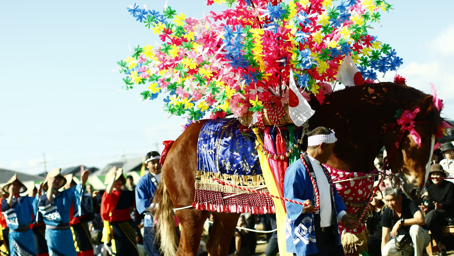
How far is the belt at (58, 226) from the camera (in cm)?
835.9
